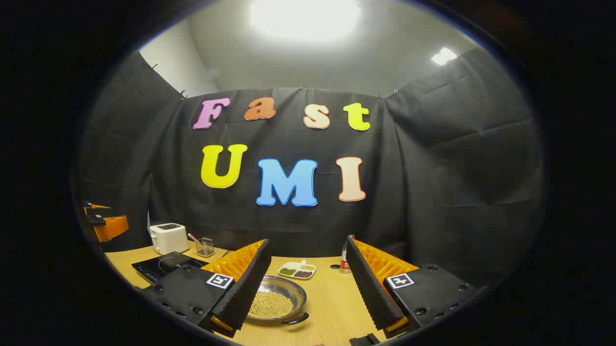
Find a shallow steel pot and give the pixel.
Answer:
(276, 301)

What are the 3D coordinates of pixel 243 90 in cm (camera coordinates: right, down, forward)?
(-53.9, -78.6, 106.2)

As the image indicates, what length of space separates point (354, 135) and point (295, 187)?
1.849 ft

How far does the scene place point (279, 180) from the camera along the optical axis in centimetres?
90.5

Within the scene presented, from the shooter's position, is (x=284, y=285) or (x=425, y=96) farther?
(x=425, y=96)

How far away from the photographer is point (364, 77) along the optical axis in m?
1.79

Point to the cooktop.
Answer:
[163, 267]

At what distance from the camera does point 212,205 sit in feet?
2.77

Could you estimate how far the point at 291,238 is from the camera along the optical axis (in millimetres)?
837

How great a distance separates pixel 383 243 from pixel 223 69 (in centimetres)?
299.6

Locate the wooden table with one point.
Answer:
[333,303]

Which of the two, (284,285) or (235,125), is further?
(235,125)

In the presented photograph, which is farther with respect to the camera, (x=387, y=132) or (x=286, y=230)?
(x=387, y=132)

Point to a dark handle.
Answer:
[297,320]

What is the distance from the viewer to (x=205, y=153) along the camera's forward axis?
2.975 feet

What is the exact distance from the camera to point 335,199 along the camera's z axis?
903mm

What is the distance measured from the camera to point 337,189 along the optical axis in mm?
917

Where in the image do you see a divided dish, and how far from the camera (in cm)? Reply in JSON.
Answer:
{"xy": [297, 270], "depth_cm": 58.3}

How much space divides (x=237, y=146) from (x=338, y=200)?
756mm

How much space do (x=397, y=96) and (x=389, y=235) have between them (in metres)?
1.17

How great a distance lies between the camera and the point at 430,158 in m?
0.68

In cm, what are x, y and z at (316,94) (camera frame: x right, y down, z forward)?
(6.3, -70.8, 109.8)
